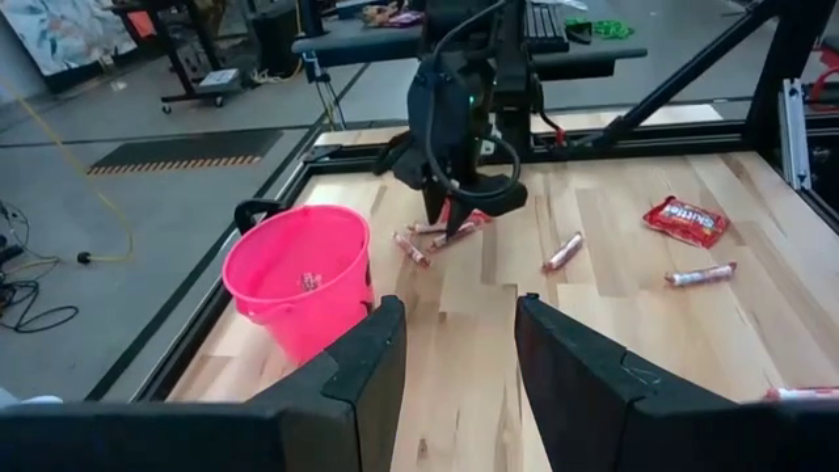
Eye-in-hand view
distance left right from fingers to the pale stick candy at x=572, y=247?
A) right 17 centimeters B) left 17 centimeters
A)
How far forward, along the gripper's axis, is the pale stick candy at x=572, y=247 from the tips of the jaws?
A) 74 centimeters B) 39 centimeters
B)
which way to nudge the arm for the pink bucket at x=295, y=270, left or right
A) right B) left
B)
Looking down the gripper's axis, how far ahead of the tips is the pink bucket?
A) 21 centimeters B) 104 centimeters C) 36 centimeters D) 61 centimeters
C)
